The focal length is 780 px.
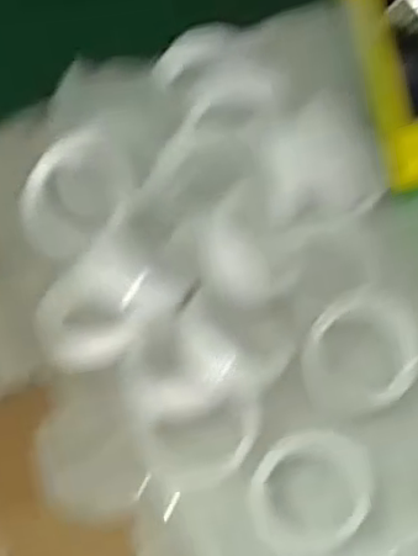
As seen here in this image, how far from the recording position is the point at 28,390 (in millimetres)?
378

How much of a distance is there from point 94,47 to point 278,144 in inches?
18.20

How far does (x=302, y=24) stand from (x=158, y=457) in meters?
0.264

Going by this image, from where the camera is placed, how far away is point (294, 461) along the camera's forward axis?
337 millimetres

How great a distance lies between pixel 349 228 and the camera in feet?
1.293

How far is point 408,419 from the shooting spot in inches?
13.86

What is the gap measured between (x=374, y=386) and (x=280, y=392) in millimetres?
45

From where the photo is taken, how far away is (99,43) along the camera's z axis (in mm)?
801

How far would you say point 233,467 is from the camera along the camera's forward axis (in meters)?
0.344

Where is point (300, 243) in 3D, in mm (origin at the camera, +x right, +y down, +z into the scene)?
(44, -16, 382)

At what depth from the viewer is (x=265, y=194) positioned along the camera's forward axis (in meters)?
0.376

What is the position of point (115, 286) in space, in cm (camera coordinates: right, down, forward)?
(-4.3, 0.5, 36.7)

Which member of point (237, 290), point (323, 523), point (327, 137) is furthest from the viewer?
point (327, 137)

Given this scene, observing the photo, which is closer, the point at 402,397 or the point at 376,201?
the point at 402,397

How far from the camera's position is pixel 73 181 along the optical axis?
1.358 ft

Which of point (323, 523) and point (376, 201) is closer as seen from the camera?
point (323, 523)

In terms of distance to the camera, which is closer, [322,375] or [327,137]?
[322,375]

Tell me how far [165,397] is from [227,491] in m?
0.051

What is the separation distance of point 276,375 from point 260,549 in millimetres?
80

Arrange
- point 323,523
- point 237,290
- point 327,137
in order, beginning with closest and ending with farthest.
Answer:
point 323,523 < point 237,290 < point 327,137

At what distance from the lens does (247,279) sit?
1.195ft

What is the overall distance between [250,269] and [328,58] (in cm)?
15.2

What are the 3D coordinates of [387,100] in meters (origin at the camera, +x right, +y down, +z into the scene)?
(0.094, -0.091, 0.422)
